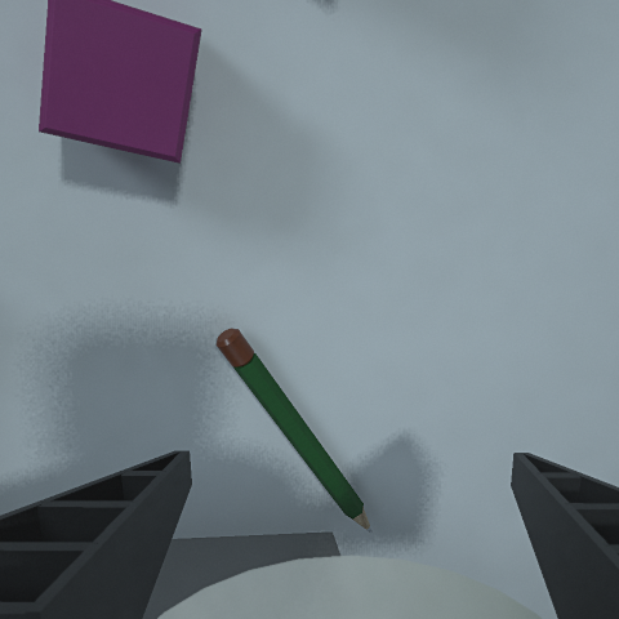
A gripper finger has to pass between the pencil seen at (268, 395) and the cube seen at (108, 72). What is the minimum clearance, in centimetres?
4.7 cm
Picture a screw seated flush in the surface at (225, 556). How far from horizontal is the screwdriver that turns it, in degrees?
0°
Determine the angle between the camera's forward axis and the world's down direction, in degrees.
27°
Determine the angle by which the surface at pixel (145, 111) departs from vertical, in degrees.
90°
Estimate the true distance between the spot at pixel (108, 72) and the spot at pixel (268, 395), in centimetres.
8.7 cm
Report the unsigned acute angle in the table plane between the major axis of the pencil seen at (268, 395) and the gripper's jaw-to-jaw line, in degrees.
63°
